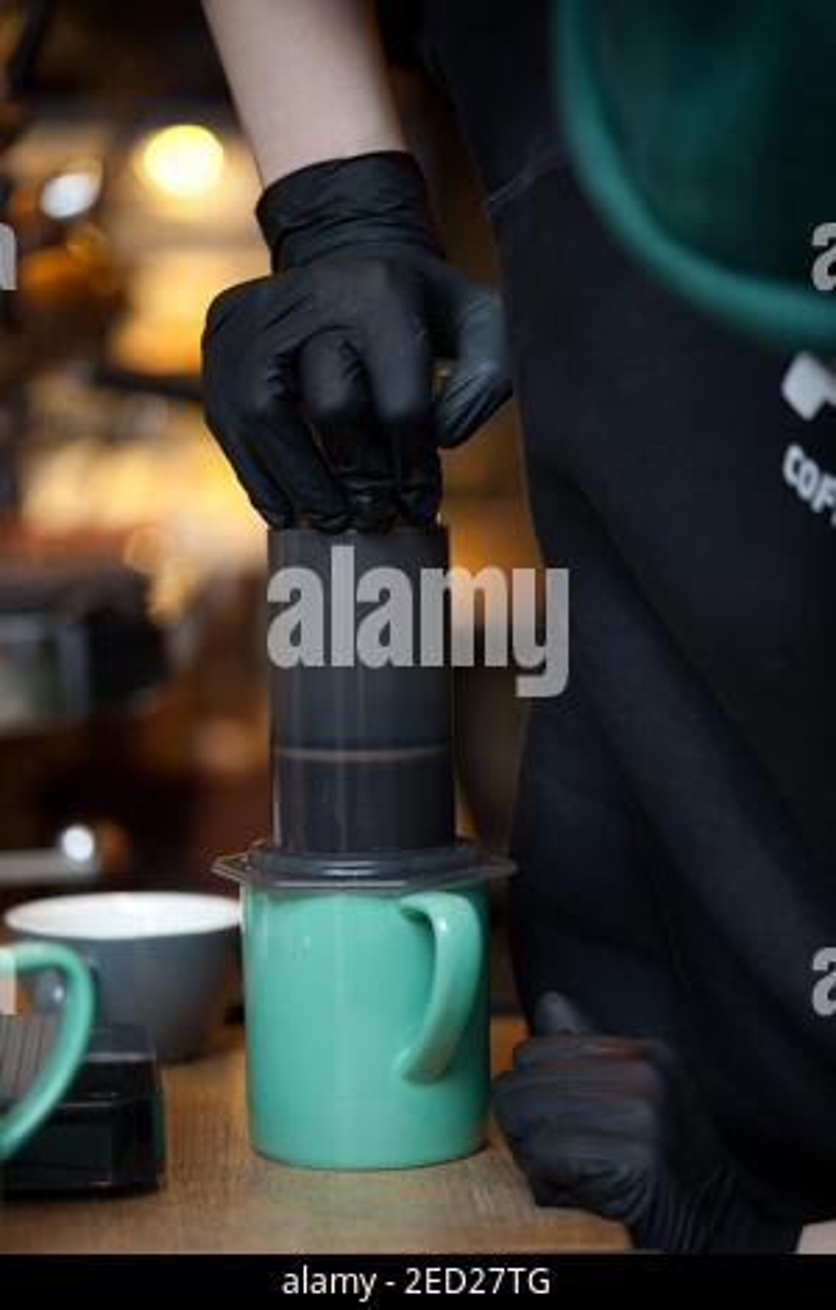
### How far apart are the black nitrile glove near [349, 352] and the mug handle near [444, 982] in real space, point to point? No need to be exact. Reply in plain English.
The straight-line distance between the black nitrile glove near [349, 352] and the mug handle near [444, 982] is 0.23 m.

### What's the length of the vector from pixel [592, 277] to pixel [790, 126]? No need to be exact. Reply in plain English.
The straight-line distance between pixel [592, 277] and pixel [790, 126] is 0.36 m.

### Who's closer to the camera, pixel [790, 126] or pixel [592, 277]? Reply in plain English.
Between pixel [790, 126] and pixel [592, 277], the one that comes first in depth is pixel [790, 126].

